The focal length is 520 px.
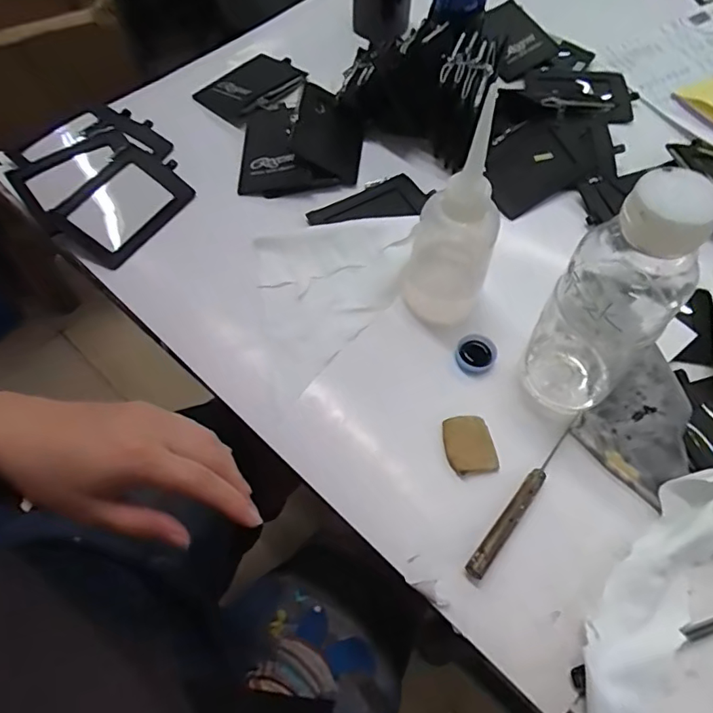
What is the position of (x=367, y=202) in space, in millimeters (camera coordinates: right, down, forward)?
(11, -146, 492)

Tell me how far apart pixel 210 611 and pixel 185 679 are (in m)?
0.092

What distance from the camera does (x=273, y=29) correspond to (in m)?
0.668

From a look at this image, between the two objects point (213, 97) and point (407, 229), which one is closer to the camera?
point (407, 229)

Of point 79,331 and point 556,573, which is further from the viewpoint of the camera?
point 79,331

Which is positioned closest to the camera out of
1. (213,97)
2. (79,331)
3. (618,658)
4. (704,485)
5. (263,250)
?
(618,658)

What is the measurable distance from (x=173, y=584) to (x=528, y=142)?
20.30 inches

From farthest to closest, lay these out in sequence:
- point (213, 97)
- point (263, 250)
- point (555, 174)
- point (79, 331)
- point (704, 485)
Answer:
point (79, 331) → point (213, 97) → point (555, 174) → point (263, 250) → point (704, 485)

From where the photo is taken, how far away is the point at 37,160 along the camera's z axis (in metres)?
0.480

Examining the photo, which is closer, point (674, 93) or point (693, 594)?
point (693, 594)

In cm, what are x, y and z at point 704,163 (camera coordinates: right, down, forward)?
(34.0, -18.8, 50.7)

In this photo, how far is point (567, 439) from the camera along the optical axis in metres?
0.379

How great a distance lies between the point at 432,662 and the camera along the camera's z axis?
0.954 metres

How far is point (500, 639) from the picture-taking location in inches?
12.42

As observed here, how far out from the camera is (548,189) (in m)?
0.505

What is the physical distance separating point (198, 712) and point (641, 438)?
35.6 cm

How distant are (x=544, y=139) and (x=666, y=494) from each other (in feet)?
1.129

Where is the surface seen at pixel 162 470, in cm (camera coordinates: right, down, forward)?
(-10.1, 5.9, 27.2)

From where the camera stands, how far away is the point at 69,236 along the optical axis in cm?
44.8

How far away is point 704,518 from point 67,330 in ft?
4.527

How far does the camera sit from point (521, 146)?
1.666 ft

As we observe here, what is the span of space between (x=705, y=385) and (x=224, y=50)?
619 mm

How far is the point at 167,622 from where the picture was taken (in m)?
0.395
